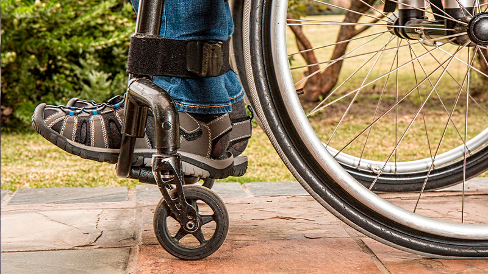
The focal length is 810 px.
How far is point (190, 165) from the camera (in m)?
1.085
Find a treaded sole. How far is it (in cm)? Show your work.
Position in the image: (138, 158)
Endpoints: (34, 127), (241, 175)
Size in pixels = √((241 − 34)² + (175 − 127)²) = 212 px
Actual size ≈ 28.5 cm
Depth = focal length × actual size / size in pixels = 810 × 28.5 / 212 = 108.9 cm
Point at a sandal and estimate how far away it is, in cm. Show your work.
Position in the image: (107, 138)
Endpoints: (32, 120), (246, 158)
Size in pixels = √((246 − 32)² + (158 − 120)²) = 217 px
Actual size ≈ 29.4 cm
Depth = focal length × actual size / size in pixels = 810 × 29.4 / 217 = 109.7 cm
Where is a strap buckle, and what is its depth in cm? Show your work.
Position in the image: (205, 58)
Endpoints: (186, 50), (222, 65)
Size in pixels = √((222 − 186)² + (65 − 50)²) = 39 px
Actual size ≈ 5.0 cm
Depth = focal length × actual size / size in pixels = 810 × 5.0 / 39 = 103.8 cm
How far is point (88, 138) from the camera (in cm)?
109.5
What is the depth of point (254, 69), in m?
1.006
